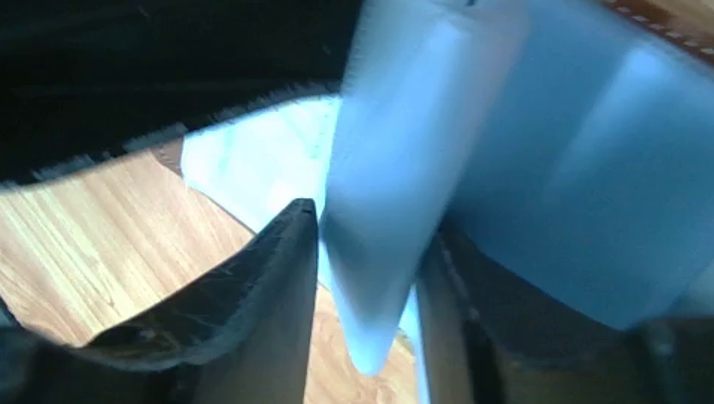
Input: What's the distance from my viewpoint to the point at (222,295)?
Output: 90 millimetres
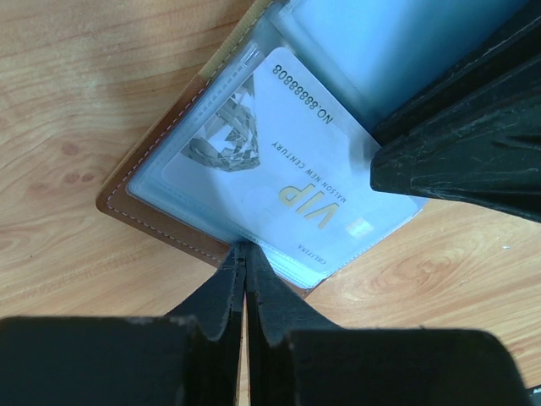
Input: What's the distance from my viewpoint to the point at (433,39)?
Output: 106 millimetres
